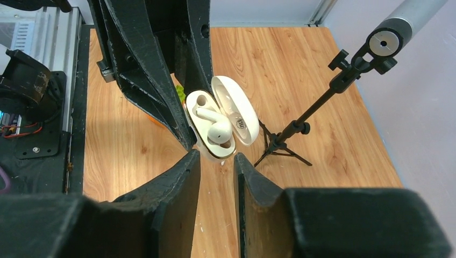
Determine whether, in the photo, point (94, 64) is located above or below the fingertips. above
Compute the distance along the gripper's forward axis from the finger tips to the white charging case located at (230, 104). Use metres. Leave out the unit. 0.030
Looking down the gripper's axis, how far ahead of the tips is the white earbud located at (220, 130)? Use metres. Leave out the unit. 0.014
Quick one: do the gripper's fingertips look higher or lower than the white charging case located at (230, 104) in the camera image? lower
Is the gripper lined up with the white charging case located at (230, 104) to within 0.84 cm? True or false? false
